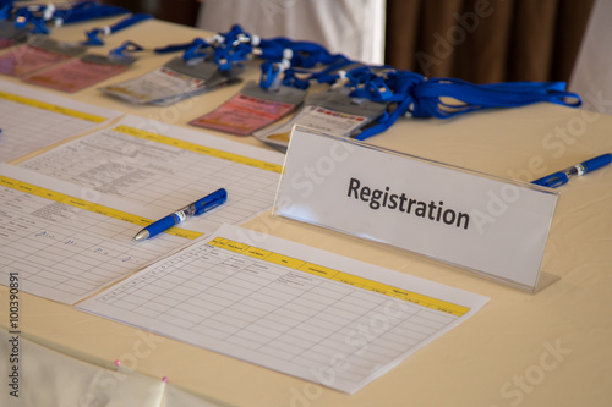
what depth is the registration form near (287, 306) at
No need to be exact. 984 mm
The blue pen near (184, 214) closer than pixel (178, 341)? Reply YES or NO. NO
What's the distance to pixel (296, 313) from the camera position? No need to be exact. 976 mm
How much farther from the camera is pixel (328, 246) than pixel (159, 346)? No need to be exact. 146 mm
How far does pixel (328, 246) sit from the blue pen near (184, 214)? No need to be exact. 148 mm
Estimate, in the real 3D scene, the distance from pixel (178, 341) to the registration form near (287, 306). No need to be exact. 102 mm
